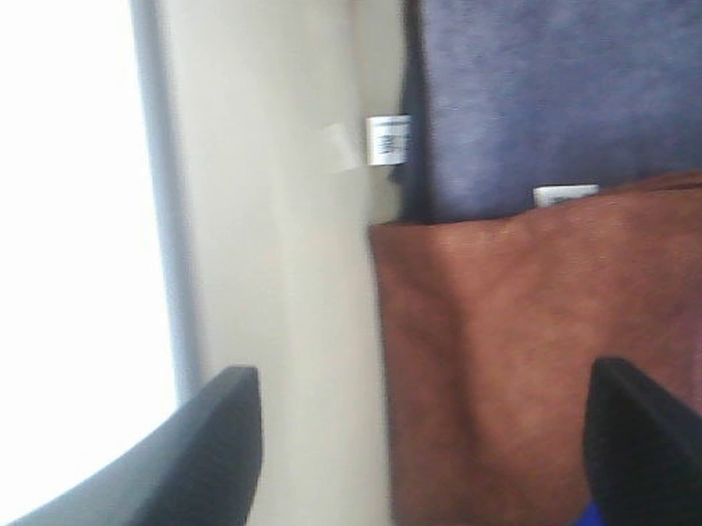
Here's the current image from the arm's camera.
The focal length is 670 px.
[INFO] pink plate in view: N
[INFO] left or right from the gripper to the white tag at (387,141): left
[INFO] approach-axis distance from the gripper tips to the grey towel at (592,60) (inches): 9.7
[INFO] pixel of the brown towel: (552,343)
